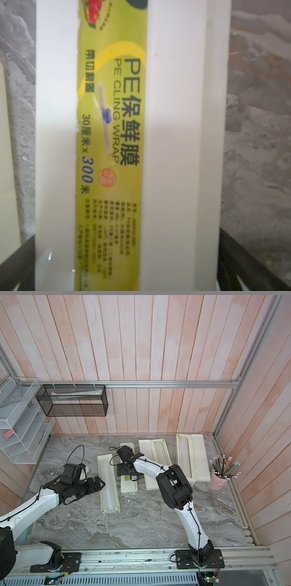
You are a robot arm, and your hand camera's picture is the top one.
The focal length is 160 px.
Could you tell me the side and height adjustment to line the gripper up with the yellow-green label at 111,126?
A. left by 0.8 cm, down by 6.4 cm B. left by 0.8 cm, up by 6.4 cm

B.

